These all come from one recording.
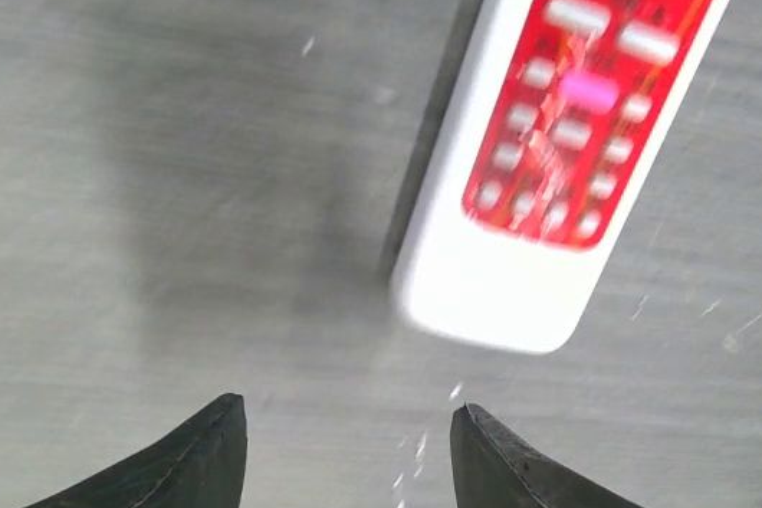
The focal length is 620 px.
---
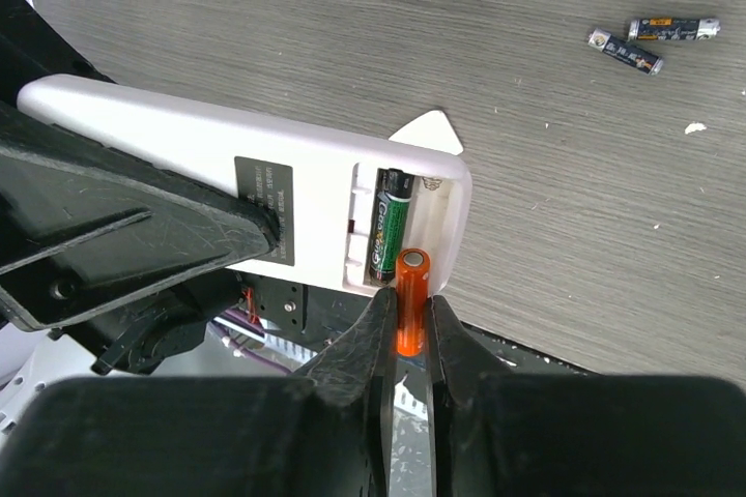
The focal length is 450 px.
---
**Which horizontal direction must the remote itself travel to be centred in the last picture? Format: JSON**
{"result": "right"}

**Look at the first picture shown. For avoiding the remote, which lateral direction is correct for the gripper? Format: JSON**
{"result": "left"}

